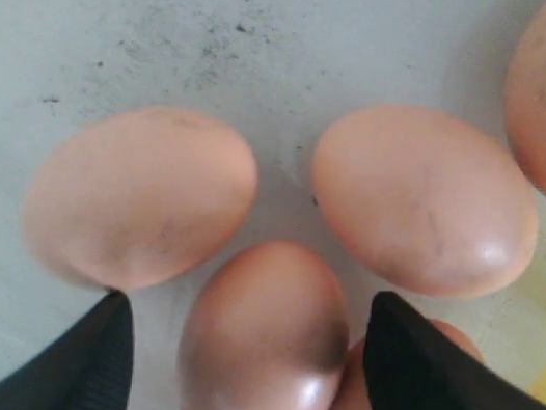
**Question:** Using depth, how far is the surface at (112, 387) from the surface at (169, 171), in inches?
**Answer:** 1.8 inches

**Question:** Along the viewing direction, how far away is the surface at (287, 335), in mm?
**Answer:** 118 millimetres

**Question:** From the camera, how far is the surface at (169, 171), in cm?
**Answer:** 11.1 centimetres

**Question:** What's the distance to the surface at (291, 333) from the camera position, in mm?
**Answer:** 119 millimetres

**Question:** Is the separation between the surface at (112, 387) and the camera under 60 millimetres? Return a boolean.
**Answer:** False

